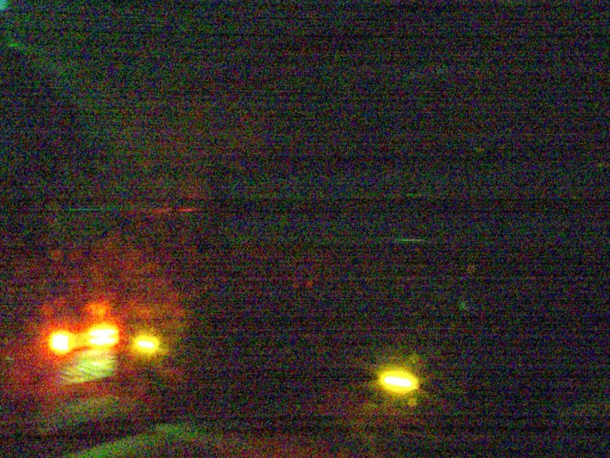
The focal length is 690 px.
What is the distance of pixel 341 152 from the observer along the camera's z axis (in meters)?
3.22

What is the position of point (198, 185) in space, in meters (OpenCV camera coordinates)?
(-0.65, -0.27, 4.60)

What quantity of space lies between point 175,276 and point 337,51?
10.4 ft

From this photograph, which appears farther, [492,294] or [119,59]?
[119,59]

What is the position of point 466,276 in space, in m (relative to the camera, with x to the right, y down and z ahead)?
(0.75, 0.21, 3.15)

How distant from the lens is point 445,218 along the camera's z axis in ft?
8.99

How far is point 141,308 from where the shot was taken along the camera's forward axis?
14.6 feet

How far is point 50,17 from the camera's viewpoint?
783 centimetres

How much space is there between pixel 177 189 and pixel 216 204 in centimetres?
95

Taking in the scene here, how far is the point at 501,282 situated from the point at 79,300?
2506mm

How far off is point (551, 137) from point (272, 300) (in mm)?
1690

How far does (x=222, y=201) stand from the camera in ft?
12.7

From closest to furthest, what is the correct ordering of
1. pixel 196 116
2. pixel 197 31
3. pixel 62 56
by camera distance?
pixel 197 31 → pixel 196 116 → pixel 62 56

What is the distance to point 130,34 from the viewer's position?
3.96m

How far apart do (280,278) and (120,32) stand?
1557mm

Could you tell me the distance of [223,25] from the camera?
11.4ft

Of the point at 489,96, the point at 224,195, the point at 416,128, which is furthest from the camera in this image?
the point at 224,195

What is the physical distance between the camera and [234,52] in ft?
11.3

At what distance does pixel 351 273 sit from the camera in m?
3.68

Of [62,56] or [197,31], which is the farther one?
[62,56]

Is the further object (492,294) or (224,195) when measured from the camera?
(224,195)

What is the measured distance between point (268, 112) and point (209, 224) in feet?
3.95

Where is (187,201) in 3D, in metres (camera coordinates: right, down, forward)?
(-0.73, -0.17, 4.70)
